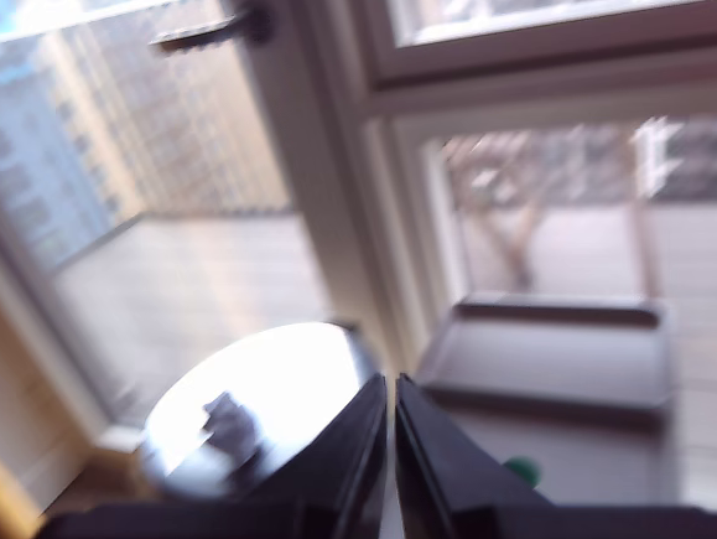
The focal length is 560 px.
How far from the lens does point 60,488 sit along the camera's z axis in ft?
4.644

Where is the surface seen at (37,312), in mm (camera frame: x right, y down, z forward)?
(-727, 99, 1315)

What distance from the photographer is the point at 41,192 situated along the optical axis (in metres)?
1.150

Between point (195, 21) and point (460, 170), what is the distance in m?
0.413

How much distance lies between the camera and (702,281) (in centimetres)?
68.4

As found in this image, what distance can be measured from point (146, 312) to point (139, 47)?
58.2 cm

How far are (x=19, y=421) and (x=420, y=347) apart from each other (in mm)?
996

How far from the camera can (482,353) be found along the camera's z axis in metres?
0.631

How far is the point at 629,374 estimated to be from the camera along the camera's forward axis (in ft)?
1.808

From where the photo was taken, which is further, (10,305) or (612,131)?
(10,305)

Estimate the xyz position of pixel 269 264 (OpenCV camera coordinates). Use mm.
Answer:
(-153, -8, 972)

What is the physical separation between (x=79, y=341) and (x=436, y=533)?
4.891 ft

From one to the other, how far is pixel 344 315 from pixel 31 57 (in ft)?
2.226

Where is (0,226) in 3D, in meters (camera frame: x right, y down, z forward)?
(-0.745, -0.091, 1.211)

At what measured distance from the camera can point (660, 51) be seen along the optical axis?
1.805ft

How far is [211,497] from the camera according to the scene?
0.558m

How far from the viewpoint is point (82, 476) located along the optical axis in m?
1.439

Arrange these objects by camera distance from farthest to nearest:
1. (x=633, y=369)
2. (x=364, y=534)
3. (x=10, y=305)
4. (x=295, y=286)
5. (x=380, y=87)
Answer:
(x=10, y=305) → (x=295, y=286) → (x=380, y=87) → (x=633, y=369) → (x=364, y=534)

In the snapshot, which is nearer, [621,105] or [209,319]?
[621,105]

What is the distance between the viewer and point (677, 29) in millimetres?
533

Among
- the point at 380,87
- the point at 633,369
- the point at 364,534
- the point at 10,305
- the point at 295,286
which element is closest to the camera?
the point at 364,534

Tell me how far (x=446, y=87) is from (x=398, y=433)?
0.602m
